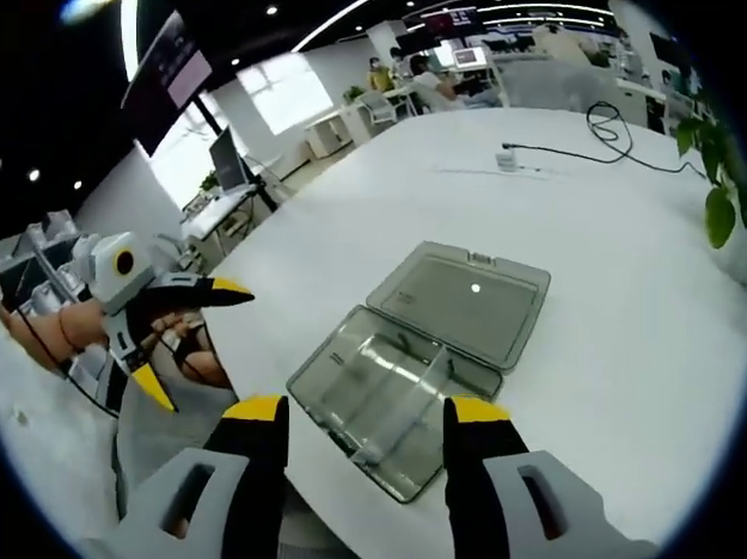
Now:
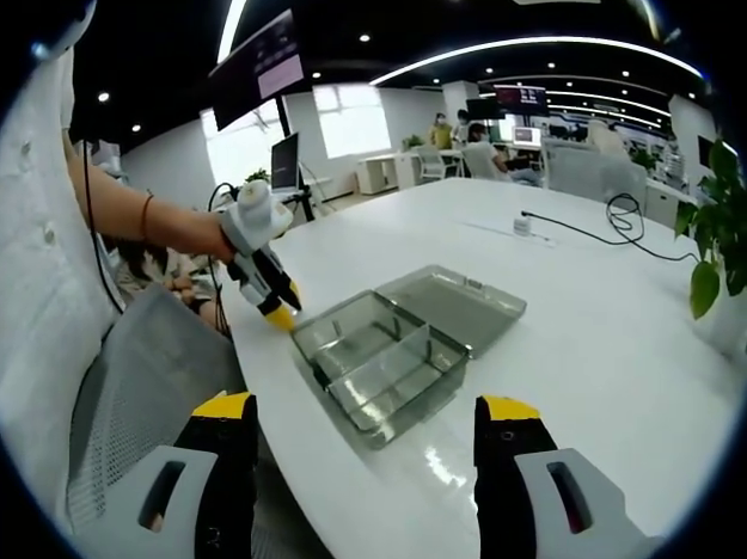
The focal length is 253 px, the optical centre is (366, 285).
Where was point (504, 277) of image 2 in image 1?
[508, 232]
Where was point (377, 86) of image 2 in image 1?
[300, 51]
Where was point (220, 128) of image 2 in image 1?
[151, 153]
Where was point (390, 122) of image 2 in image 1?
[324, 81]
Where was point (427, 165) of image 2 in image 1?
[375, 111]
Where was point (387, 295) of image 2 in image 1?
[383, 304]
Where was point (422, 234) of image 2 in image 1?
[396, 196]
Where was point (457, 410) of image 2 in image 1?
hidden
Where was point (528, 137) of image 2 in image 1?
[472, 58]
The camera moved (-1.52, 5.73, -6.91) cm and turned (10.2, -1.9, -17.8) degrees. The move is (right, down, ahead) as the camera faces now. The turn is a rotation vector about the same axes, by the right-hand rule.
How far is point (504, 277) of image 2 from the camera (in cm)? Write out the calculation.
In image 1: (508, 232)
Lens distortion: too large to triangulate
Depth by eye ≈ 36.6 cm
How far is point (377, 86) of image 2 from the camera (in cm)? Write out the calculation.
In image 1: (300, 51)
Lens distortion: too large to triangulate
Depth by eye ≈ 457.6 cm
